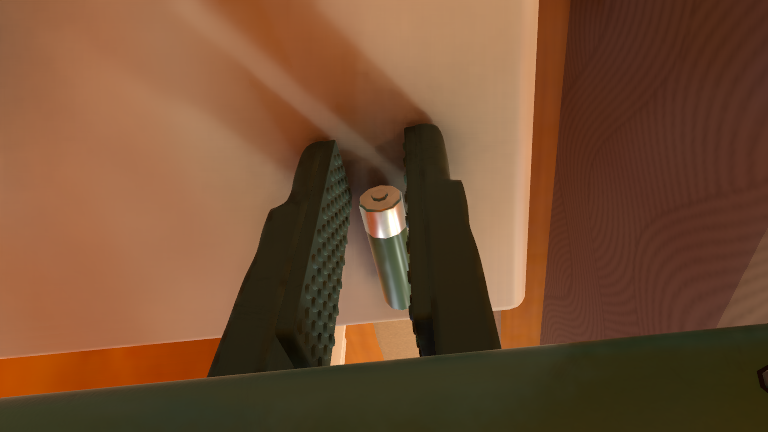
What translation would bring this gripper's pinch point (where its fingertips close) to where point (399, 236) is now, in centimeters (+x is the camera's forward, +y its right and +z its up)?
(-0.9, 0.7, -3.3)

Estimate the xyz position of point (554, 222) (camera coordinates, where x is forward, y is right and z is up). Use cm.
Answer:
(96.5, 39.4, -1.5)

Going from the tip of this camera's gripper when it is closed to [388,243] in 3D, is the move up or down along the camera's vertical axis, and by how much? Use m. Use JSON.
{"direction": "down", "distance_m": 0.035}

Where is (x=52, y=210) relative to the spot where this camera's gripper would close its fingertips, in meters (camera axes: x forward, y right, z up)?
(0.003, -0.114, -0.024)

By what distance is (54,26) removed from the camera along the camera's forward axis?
4.26 inches

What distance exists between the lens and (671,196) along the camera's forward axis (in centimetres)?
48.0

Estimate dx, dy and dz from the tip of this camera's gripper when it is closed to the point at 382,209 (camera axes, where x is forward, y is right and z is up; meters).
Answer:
(-0.017, 0.002, -0.024)

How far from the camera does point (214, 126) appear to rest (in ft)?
0.411

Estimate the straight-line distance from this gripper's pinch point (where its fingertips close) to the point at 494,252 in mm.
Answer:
60

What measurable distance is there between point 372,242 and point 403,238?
0.010m

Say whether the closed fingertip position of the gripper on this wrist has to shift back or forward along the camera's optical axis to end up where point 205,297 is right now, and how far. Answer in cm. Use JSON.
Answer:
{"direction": "forward", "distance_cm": 3.1}

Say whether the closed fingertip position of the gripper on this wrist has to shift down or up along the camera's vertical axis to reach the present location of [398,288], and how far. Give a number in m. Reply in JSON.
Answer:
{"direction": "down", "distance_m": 0.052}

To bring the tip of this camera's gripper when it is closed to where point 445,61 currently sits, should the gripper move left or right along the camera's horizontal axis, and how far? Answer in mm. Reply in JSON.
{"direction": "right", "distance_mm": 19}

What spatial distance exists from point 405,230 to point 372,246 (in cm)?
1.3

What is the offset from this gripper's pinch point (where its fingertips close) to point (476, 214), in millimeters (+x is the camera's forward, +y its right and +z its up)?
(1, 34, -26)

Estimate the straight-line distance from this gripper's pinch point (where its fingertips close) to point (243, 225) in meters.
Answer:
0.057

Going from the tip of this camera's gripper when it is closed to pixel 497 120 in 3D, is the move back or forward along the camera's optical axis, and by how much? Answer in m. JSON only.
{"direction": "back", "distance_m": 0.021}

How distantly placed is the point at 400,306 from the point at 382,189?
4.8cm

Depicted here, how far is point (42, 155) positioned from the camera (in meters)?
0.133

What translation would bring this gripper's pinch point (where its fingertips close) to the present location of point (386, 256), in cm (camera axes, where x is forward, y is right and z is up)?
(-0.5, 0.3, -4.0)
